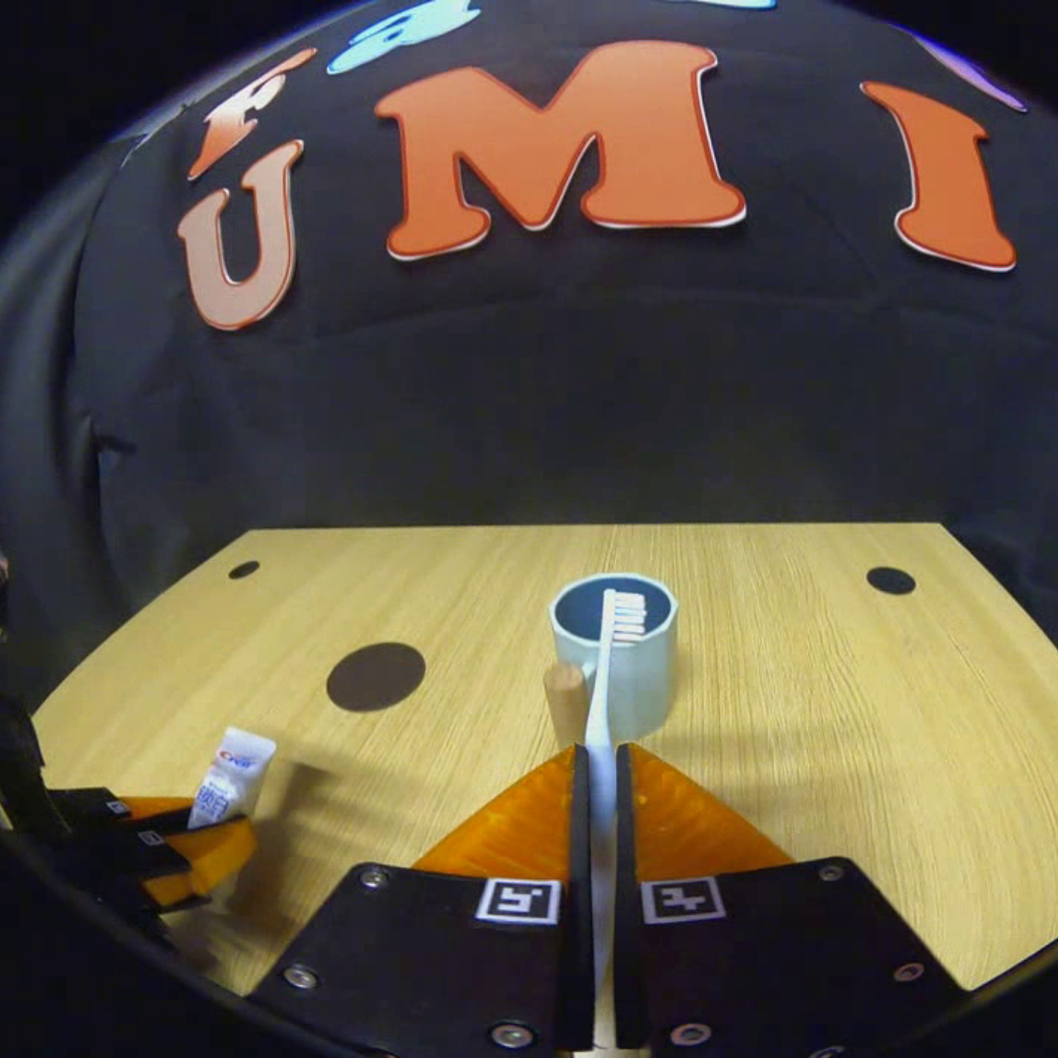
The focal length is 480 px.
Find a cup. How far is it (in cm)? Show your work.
Position in the image: (646, 659)
Edge pixels: (558, 657), (673, 657)
Apparent size = 673 - 558 = 115 px
Actual size: about 6.3 cm
Depth = focal length * actual size / apparent size = 480 * 6.3 / 115 = 26.3 cm
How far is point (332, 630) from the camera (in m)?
0.409
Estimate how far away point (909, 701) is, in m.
0.265
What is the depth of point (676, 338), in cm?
40.1
